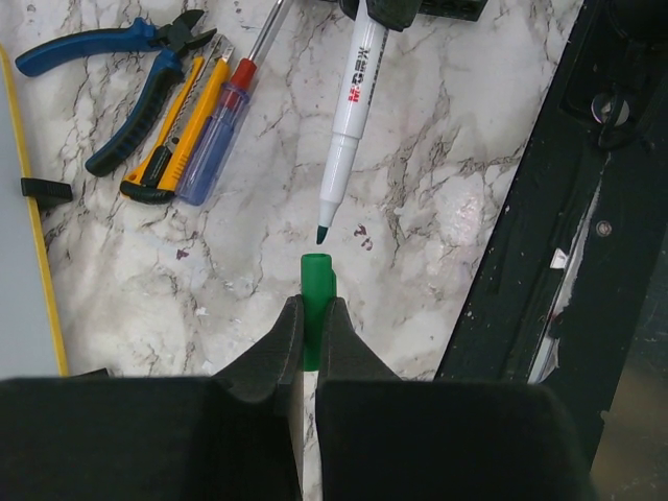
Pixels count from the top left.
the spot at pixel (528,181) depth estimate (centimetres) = 32.2
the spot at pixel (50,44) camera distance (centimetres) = 31.0
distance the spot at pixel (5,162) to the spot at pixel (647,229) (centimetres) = 47.5
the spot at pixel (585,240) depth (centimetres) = 31.2
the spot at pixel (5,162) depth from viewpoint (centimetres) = 28.0
